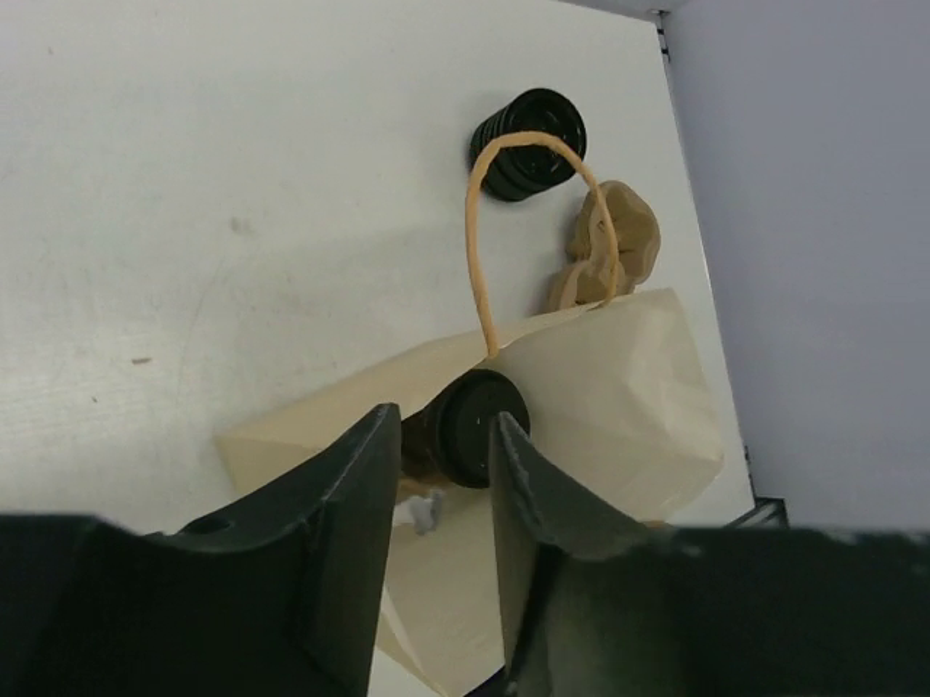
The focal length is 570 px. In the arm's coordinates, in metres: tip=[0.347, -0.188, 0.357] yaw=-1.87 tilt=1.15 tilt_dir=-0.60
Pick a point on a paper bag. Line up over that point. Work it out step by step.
Paper bag: at (608, 378)
Spot straight below the gripper: (210, 439)
Error right in the image ≈ 0.206 m
Error up in the image ≈ 0.042 m
Image right, in the arm's axes = (cos(yaw), sin(yaw)) = (cos(-1.87), sin(-1.87)) = (-0.295, -0.956)
Image up, in the arm's axes = (-sin(yaw), cos(yaw)) = (0.956, -0.295)
Move = error right * image right + error up * image up = 0.206 * (-0.295, -0.956) + 0.042 * (0.956, -0.295) = (-0.021, -0.209) m
New position = tip + move = (0.347, -0.188) + (-0.021, -0.209) = (0.326, -0.397) m
Distance to move = sqrt((-0.021)^2 + (-0.209)^2) = 0.210 m
Lined up before moving (within 0.02 m)? 0.210 >= 0.02, so no
